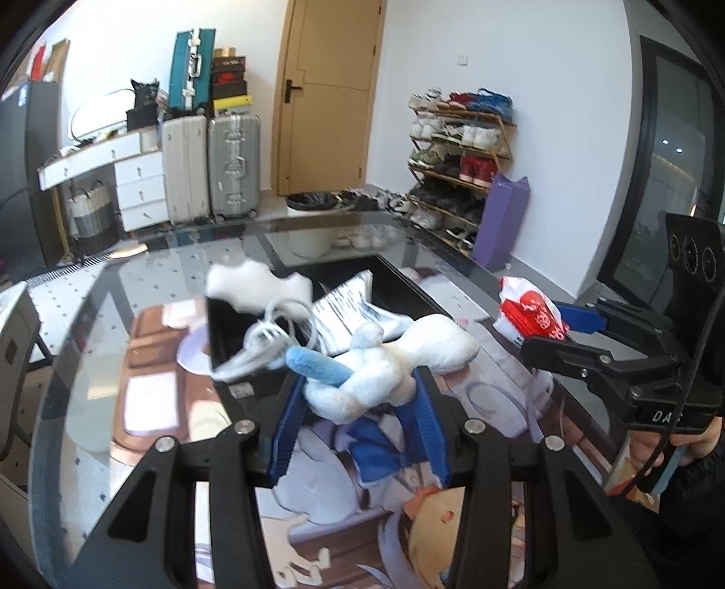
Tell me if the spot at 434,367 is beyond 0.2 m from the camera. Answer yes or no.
No.

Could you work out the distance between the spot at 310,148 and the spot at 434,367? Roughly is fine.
253 cm

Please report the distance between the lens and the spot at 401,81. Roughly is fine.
The depth is 182 cm.

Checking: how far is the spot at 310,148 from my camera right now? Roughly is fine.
It's roughly 219 cm from the lens.

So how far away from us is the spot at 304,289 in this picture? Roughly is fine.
Roughly 24 cm.

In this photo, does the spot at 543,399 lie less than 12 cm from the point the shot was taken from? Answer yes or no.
No.

